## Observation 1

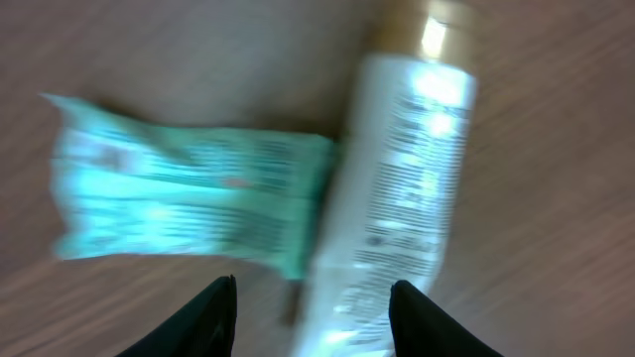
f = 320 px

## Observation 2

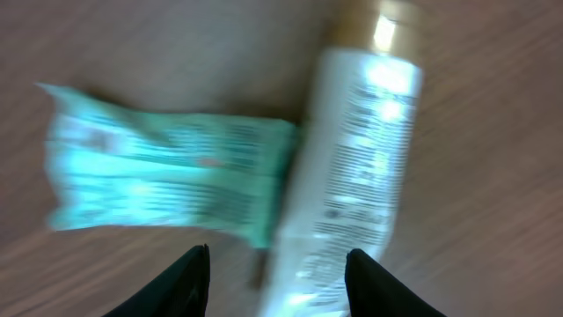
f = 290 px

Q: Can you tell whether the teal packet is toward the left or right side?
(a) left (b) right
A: a
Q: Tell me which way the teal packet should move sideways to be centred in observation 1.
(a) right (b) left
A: a
